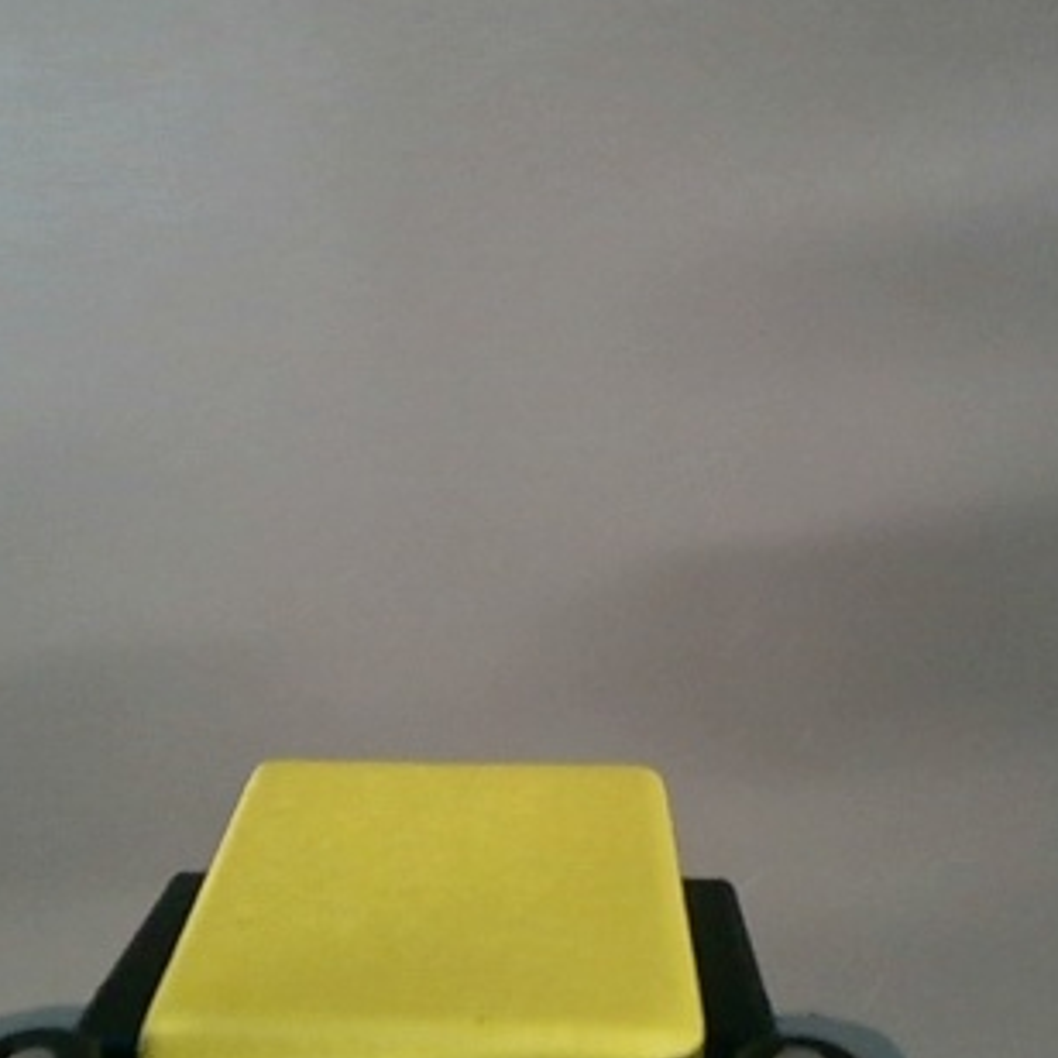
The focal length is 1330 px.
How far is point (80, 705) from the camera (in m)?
0.336
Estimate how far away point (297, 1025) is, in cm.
11.5
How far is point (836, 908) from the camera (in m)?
0.341
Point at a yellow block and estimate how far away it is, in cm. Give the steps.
Position in the image: (420, 1032)
Opposite edges: (145, 1025), (699, 1025)
Size in pixels = 699 - 145 = 554 px
Real size ≈ 4.8 cm
Distance = focal length * real size / size in pixels = 1330 * 4.8 / 554 = 11.5 cm
